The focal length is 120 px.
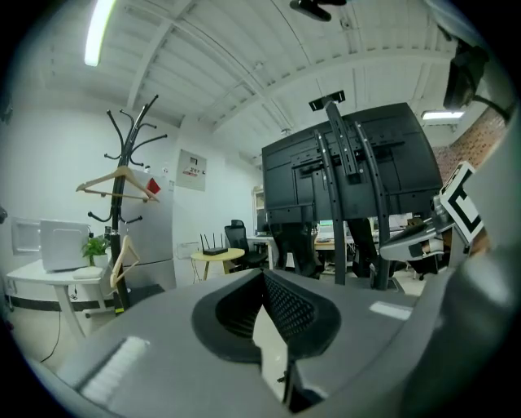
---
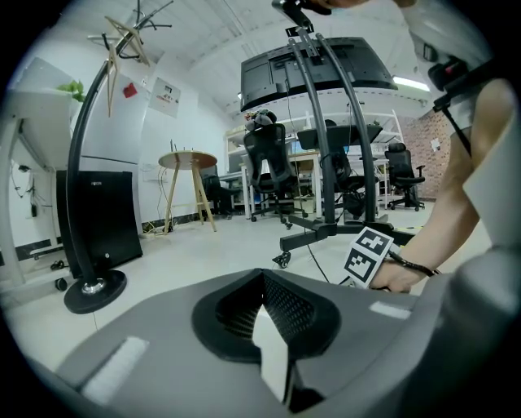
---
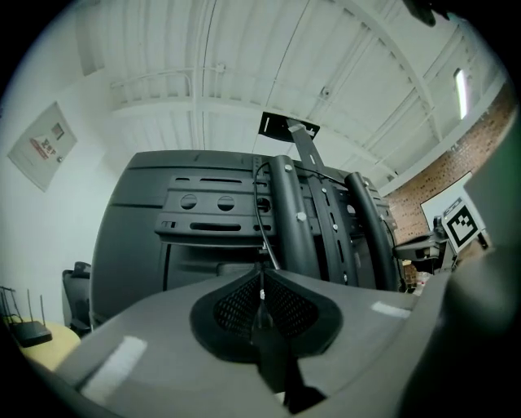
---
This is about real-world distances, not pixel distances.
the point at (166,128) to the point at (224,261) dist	2.0 m.
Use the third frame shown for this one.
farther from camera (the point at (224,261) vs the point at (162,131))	The point at (162,131).
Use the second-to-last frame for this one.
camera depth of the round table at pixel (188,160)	1.1 m.
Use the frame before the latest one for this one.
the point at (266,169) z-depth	1.3 m.
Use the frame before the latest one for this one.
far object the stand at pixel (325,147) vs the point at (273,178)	The point at (273,178).
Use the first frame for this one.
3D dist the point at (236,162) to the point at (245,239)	1.8 m.
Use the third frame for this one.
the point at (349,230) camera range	0.2 m.
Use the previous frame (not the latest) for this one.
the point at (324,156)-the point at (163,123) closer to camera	The point at (324,156).
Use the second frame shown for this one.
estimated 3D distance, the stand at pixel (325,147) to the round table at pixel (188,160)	1.2 m.
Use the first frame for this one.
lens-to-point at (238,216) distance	2.6 m.
